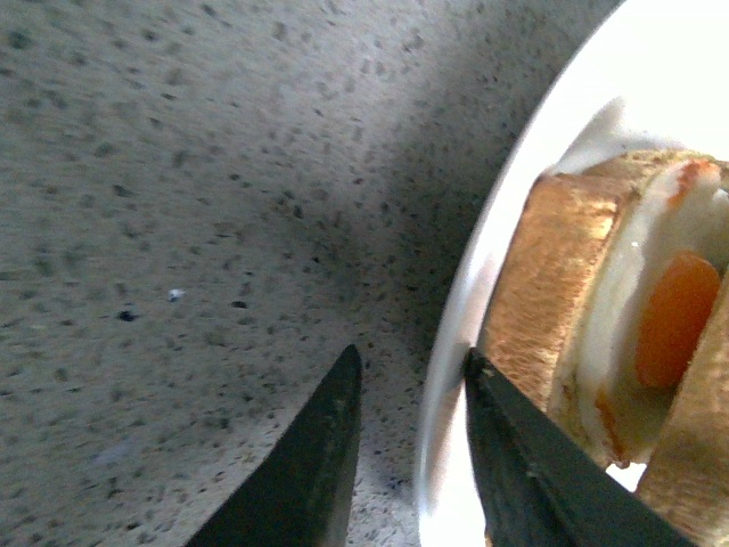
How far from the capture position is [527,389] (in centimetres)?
10.6

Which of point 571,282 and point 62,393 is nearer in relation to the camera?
point 62,393

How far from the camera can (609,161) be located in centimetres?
11.6

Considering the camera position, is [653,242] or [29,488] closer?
[29,488]

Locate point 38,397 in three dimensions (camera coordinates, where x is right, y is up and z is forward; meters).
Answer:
(-0.050, -0.018, 0.069)

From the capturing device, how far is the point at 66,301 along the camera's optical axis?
6.8cm

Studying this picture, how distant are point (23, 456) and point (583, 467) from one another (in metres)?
0.08

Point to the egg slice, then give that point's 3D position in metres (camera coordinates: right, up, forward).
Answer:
(638, 331), at (0.063, -0.012, 0.103)

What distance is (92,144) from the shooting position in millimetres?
64

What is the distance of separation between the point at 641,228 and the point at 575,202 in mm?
22

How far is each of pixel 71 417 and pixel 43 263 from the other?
0.03 m

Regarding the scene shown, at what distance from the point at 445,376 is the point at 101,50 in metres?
0.08

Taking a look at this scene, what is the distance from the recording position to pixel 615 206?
8.6 centimetres

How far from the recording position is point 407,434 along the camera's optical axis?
0.13m

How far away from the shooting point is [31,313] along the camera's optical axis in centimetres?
6.5

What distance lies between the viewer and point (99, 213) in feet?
0.22

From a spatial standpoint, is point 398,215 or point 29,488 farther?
point 398,215

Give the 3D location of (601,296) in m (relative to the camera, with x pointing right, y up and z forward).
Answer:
(0.052, -0.004, 0.099)
